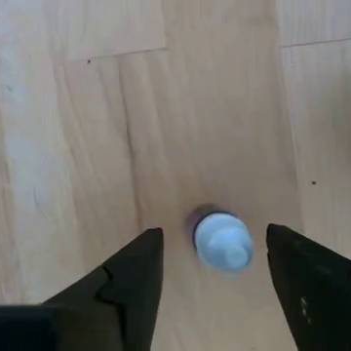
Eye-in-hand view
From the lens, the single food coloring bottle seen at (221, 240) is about 93 mm away.
